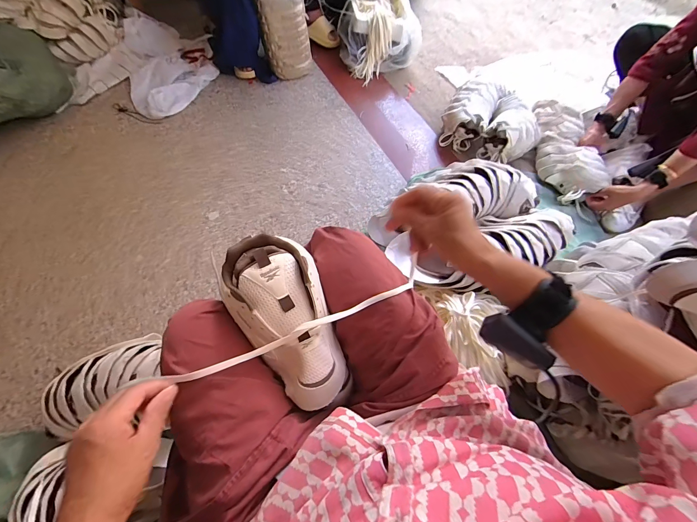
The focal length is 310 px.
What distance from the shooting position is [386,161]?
1.123 meters

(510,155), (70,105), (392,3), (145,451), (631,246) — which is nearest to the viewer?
(145,451)

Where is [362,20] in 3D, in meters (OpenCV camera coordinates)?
(0.057, -0.963, 1.246)

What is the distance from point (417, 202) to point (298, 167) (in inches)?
32.70

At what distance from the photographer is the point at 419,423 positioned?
0.348 metres

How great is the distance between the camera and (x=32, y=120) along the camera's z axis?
1.242 meters

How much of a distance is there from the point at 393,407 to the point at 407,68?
1.518 metres

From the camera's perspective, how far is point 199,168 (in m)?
1.104

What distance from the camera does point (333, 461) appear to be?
1.035ft

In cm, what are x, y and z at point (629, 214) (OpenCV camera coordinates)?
(99.7, -16.4, 110.5)

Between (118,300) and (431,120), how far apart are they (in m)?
1.293

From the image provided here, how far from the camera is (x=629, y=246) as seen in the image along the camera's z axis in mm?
606

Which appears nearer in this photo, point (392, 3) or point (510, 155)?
point (510, 155)

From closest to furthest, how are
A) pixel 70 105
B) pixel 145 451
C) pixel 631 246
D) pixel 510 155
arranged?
pixel 145 451 < pixel 631 246 < pixel 510 155 < pixel 70 105

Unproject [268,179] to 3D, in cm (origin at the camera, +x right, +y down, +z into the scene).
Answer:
(-28.1, -28.5, 108.8)

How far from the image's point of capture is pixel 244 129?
1.191 m

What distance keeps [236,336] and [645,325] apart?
0.441m

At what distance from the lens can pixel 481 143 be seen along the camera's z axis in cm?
112.1

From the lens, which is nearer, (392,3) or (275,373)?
(275,373)

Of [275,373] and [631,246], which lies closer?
[275,373]

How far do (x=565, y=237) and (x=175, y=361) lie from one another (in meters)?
0.972

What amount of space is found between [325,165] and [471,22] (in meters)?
1.391

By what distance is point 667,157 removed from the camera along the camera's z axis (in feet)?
3.092
